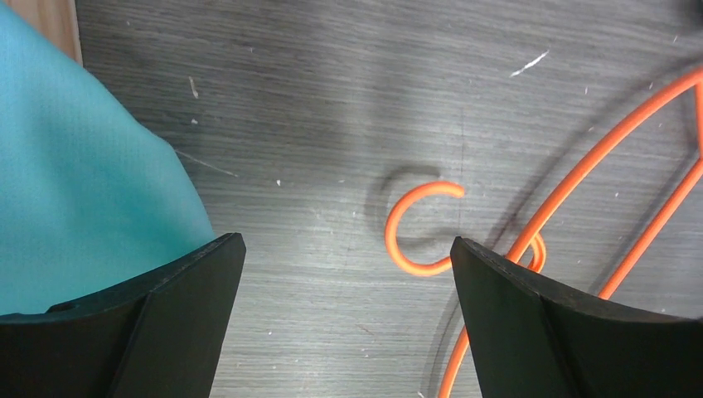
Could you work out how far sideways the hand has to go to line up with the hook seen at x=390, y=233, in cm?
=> Right: 2.5 centimeters.
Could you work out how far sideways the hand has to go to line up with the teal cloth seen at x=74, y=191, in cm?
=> Left: 10.0 centimeters.
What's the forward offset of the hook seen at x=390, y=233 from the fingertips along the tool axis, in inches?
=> About 1.5 inches.
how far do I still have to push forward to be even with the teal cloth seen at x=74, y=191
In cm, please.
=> About 0.5 centimeters.
